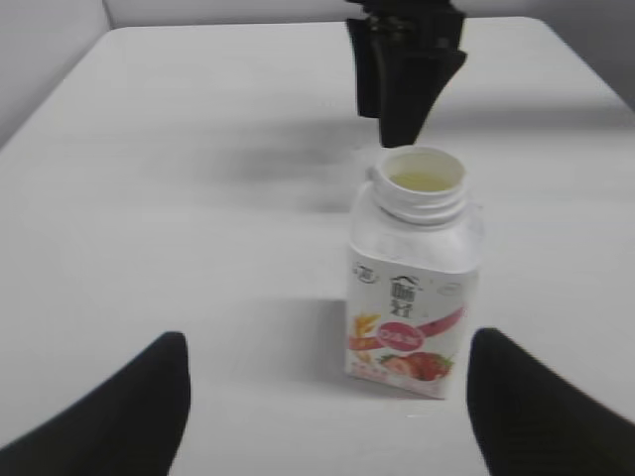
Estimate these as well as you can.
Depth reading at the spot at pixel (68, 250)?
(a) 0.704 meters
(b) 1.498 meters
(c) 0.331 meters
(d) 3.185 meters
c
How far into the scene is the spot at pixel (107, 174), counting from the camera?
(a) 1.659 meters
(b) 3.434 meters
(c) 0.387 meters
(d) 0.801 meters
c
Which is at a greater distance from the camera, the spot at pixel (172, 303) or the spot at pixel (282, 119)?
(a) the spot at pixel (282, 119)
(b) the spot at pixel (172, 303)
a
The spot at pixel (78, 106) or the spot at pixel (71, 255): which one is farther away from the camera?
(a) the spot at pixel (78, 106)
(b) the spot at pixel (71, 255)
a
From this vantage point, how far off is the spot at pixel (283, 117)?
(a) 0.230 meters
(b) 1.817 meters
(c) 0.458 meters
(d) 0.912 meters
c
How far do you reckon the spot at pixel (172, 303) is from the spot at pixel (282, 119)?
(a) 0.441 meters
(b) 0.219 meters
b
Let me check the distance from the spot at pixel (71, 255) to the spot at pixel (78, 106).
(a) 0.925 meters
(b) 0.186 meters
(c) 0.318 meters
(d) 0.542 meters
b
